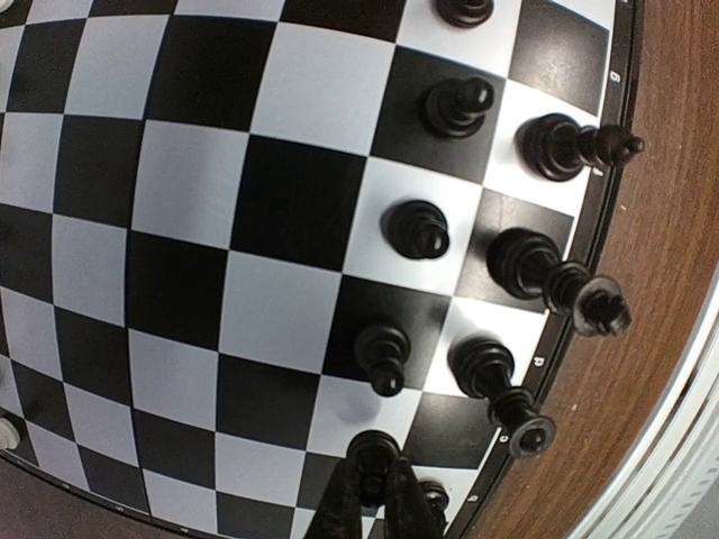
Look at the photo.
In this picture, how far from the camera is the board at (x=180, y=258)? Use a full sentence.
The board at (x=180, y=258) sits 3.8 inches from the camera.

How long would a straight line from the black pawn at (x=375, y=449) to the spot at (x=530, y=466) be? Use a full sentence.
The estimated distance from the spot at (x=530, y=466) to the black pawn at (x=375, y=449) is 3.7 inches.

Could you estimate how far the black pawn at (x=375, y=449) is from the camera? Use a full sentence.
From the viewpoint of this photo, the black pawn at (x=375, y=449) is 4.0 inches away.

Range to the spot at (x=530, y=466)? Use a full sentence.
The range from the camera to the spot at (x=530, y=466) is 5.8 inches.

